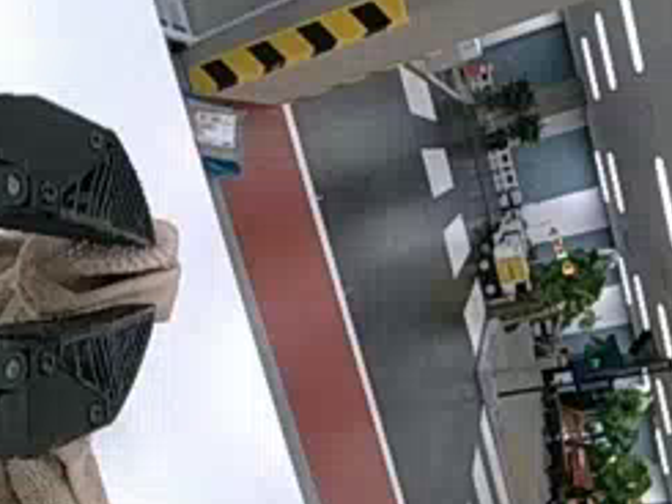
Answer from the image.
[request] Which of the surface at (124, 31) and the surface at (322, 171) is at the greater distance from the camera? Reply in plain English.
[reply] The surface at (322, 171) is the more distant one.
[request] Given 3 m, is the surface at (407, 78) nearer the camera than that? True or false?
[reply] False.
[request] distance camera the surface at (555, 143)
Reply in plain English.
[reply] Somewhere near 12.13 m.
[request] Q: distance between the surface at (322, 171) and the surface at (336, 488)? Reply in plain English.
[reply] 1.69 m
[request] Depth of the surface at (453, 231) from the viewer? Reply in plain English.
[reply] It's about 7.25 m away.
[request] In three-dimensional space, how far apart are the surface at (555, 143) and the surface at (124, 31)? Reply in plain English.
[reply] Roughly 12.75 m in a straight line.
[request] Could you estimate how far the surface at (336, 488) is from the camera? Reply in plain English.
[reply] 2.50 m or so.
